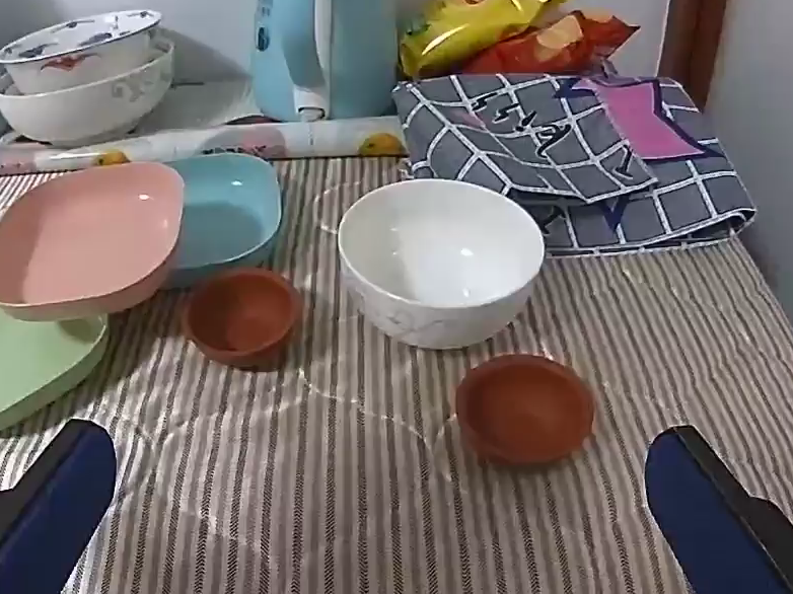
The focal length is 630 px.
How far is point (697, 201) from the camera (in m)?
0.446
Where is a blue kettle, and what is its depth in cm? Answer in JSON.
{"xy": [327, 25], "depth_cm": 51.4}
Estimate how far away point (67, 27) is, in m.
0.616
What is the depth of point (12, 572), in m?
0.067
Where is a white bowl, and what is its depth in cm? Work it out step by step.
Pixel: (439, 258)
Edge pixels: (341, 264), (542, 264)
Apparent size = 542 - 341 = 201 px
Physical size ~ 11.9 cm
Depth = focal length * physical size / apparent size = 630 * 11.9 / 201 = 37.3 cm
